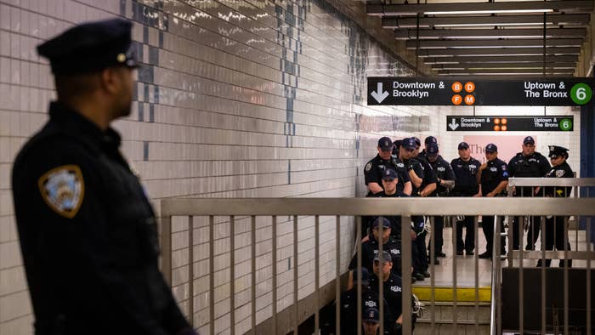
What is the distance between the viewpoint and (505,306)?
535cm

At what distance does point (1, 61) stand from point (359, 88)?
9.30 meters

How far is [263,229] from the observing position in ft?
27.0

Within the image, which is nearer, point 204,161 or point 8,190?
point 8,190

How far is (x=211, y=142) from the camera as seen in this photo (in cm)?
704

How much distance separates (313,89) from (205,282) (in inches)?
156

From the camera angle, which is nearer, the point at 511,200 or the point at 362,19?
the point at 511,200

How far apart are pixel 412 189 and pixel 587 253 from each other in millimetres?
9514

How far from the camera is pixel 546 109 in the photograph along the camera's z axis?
28594 millimetres

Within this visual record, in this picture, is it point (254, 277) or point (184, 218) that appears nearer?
point (254, 277)

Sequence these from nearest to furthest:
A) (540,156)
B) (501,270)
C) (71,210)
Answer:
1. (71,210)
2. (501,270)
3. (540,156)

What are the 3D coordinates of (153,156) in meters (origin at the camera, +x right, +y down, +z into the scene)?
(-0.90, -0.07, 5.95)

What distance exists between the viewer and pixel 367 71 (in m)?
14.0

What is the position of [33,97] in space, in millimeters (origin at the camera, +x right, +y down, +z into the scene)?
(-1269, -337, 4566)

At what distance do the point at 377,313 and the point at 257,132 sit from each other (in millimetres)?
2039

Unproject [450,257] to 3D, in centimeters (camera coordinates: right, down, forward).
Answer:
(248, 146, 1545)

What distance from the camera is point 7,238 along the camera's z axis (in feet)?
14.4

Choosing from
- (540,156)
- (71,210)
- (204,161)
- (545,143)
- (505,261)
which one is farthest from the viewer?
(545,143)

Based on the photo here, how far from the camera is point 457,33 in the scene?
50.7 feet

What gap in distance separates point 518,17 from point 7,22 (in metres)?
10.7

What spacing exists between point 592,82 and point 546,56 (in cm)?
650

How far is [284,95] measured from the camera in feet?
29.7

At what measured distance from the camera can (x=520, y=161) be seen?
15.0m
